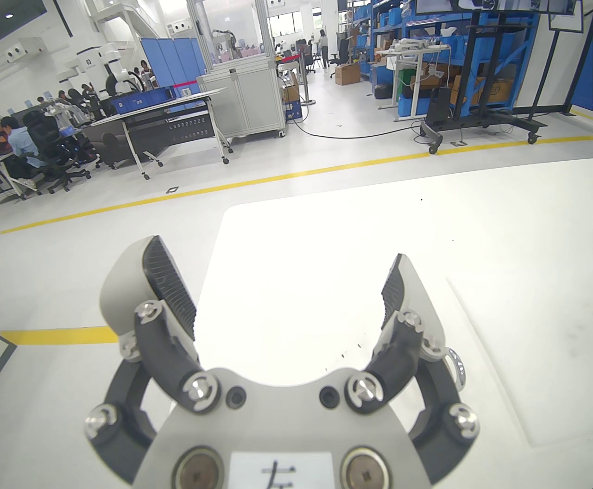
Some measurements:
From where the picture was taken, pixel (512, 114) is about 79.4 inches away.
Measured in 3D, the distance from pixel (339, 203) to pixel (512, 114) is 115.4 inches.
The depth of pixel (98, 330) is 44.3 inches.
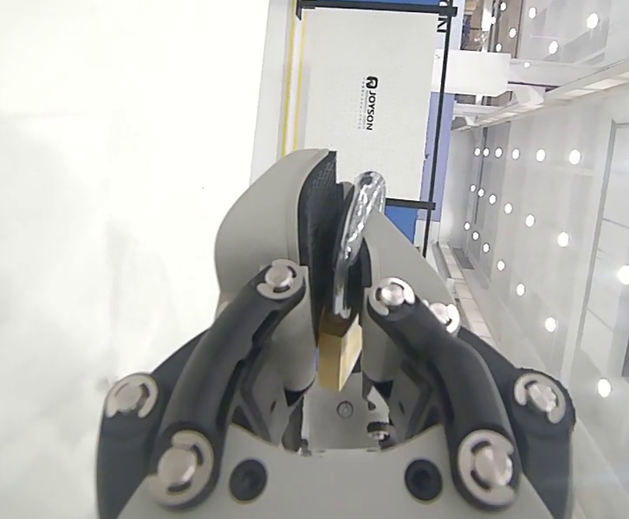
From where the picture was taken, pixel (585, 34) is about 179.3 inches away.
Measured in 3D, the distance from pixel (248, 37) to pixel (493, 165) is 272.5 inches.
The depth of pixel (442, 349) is 3.2 inches.
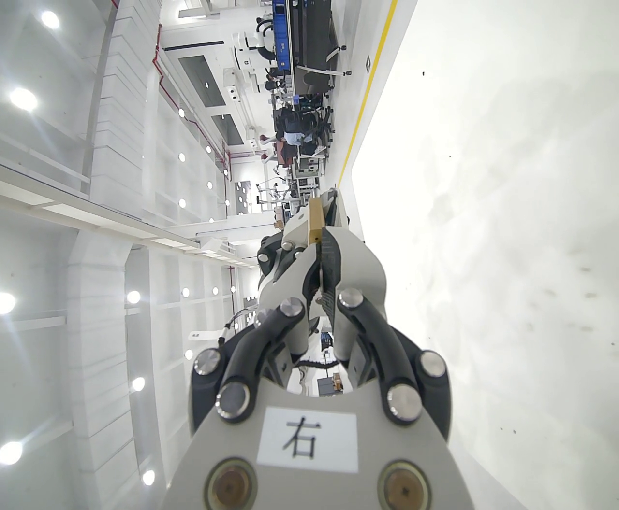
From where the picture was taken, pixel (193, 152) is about 197.4 inches away.
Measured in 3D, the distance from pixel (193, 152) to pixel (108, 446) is 203.2 inches.
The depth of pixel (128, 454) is 96.6 inches.
